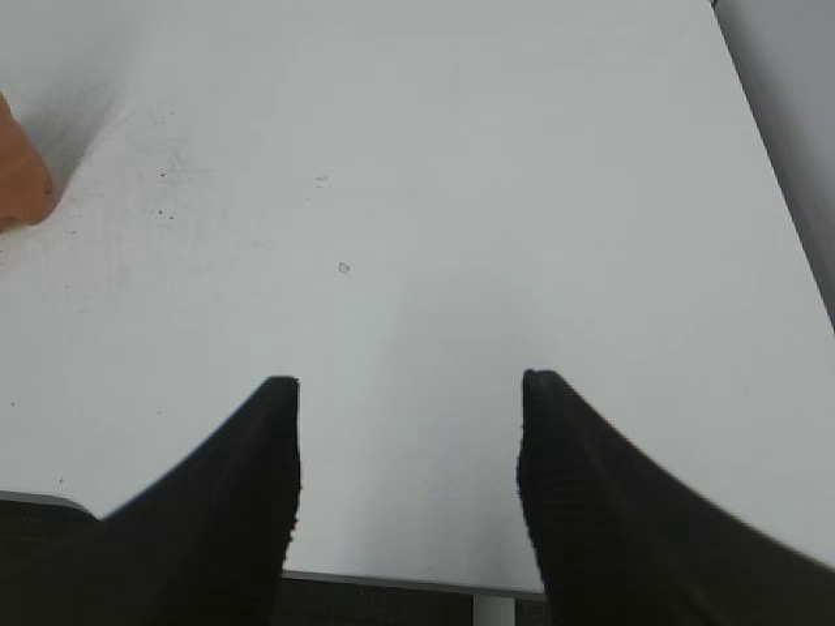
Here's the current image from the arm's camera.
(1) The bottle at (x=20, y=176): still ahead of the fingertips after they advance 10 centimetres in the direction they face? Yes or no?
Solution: Yes.
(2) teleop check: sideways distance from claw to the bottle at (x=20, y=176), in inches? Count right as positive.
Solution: -10
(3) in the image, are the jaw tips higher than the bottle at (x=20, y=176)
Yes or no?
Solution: No.
